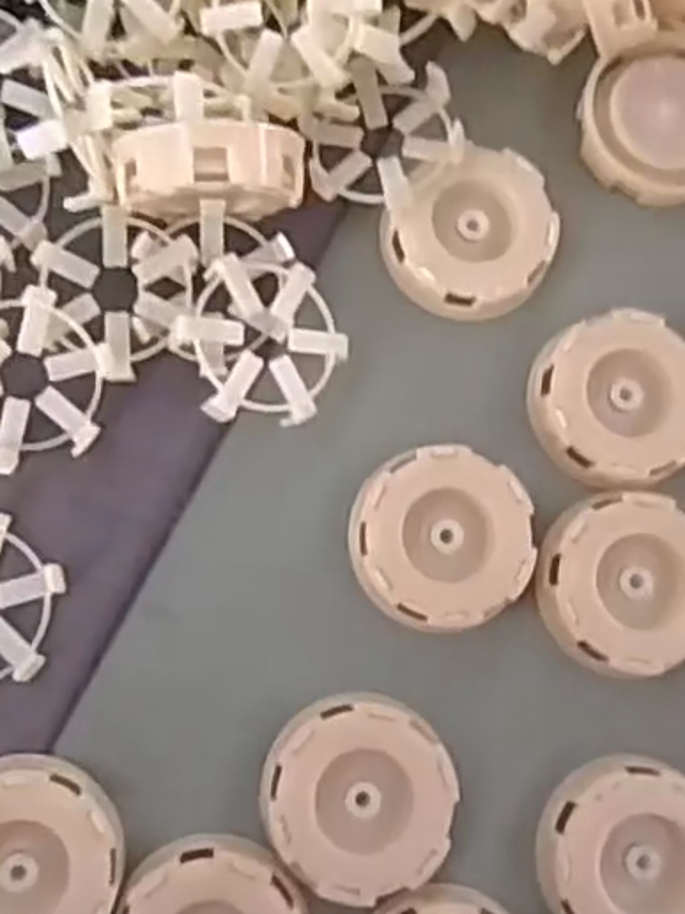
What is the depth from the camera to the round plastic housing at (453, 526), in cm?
37.6
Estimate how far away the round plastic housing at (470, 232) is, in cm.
39.8
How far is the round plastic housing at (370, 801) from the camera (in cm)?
35.7
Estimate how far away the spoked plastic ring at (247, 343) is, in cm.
37.1
